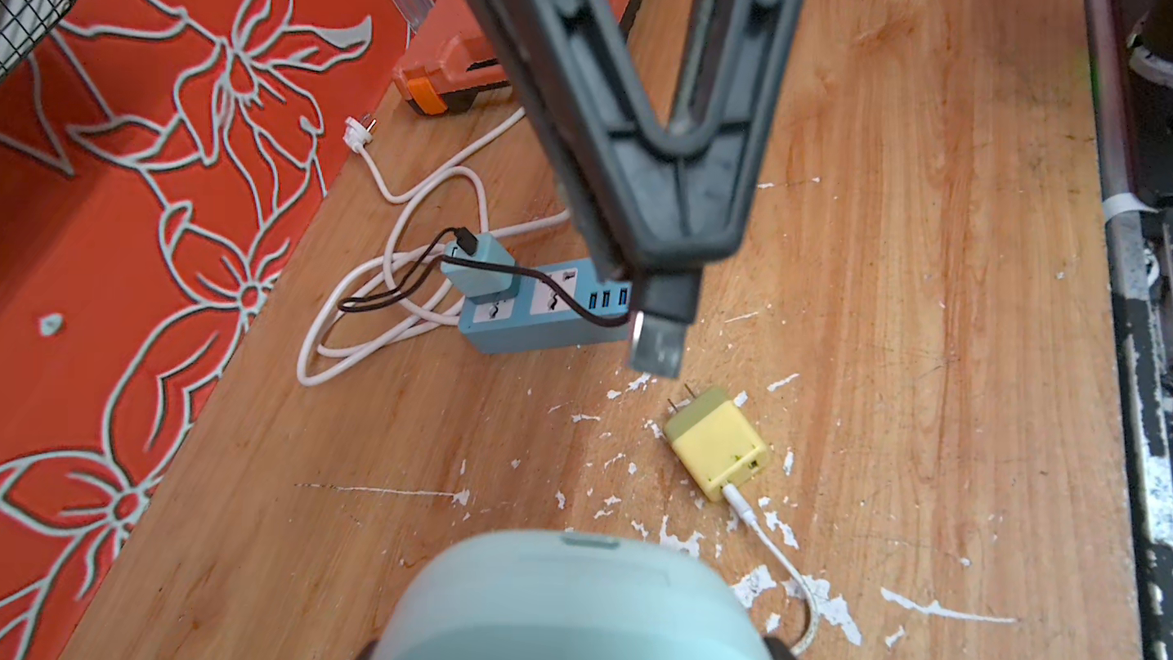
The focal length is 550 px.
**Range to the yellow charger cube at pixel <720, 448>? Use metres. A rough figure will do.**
0.29m from the camera.

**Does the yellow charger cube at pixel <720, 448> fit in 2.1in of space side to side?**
Yep.

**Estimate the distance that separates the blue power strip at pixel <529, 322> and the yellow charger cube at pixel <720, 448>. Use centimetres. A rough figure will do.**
Roughly 16cm in a straight line.

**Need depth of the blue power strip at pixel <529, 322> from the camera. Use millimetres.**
389mm, roughly.

